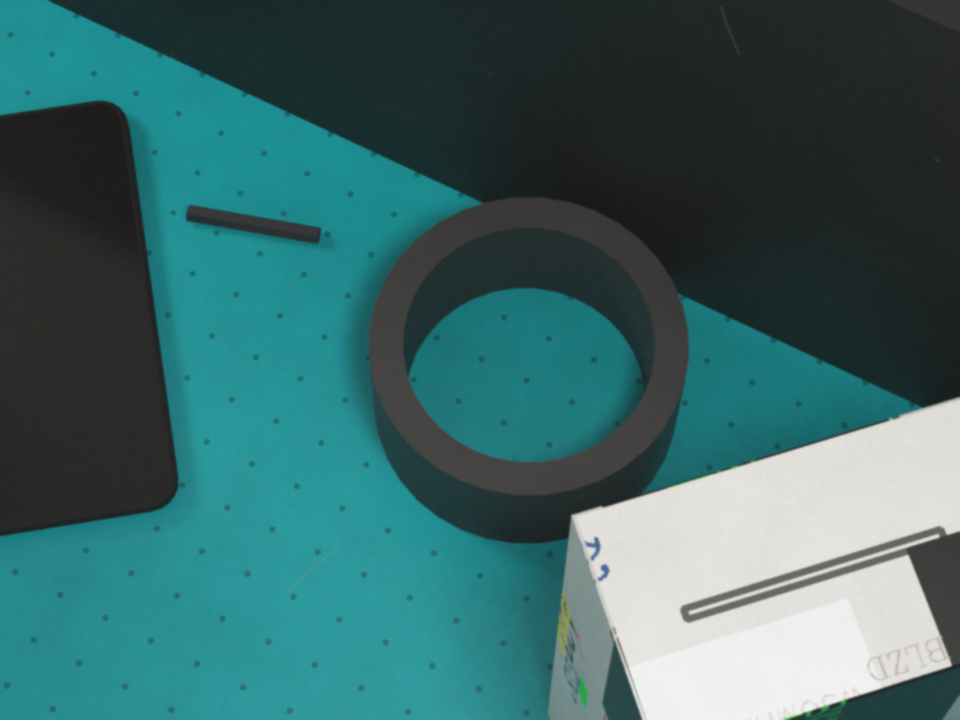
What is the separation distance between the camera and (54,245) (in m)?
0.867

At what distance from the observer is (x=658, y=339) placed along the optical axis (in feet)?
2.668

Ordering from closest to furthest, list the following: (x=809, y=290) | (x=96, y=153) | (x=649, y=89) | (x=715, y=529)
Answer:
(x=715, y=529), (x=649, y=89), (x=809, y=290), (x=96, y=153)

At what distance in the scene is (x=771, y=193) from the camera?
0.775m

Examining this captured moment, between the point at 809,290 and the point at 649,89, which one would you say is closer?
the point at 649,89

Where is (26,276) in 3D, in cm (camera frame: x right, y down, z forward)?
(-14.5, -2.7, 86.3)

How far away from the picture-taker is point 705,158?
0.776 metres

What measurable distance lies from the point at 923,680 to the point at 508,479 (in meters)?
0.199

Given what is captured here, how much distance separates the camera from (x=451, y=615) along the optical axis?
0.831 m

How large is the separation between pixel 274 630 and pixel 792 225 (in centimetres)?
20.1

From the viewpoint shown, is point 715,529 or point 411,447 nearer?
point 715,529

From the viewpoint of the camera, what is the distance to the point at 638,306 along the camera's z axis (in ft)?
2.722

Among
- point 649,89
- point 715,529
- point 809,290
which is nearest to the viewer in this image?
point 715,529

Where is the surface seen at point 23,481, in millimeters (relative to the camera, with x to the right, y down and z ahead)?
(-142, 38, 838)

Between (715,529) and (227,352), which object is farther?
(227,352)

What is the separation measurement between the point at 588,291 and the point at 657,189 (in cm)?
6.0

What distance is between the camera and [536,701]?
2.696 feet

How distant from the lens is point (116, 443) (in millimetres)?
842

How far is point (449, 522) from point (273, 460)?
59mm

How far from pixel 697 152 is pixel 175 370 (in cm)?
19.1

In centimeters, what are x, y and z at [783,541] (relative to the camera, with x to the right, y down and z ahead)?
(7.1, 4.3, 63.6)

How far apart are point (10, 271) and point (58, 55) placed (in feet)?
0.272

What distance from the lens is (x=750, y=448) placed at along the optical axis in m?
0.852
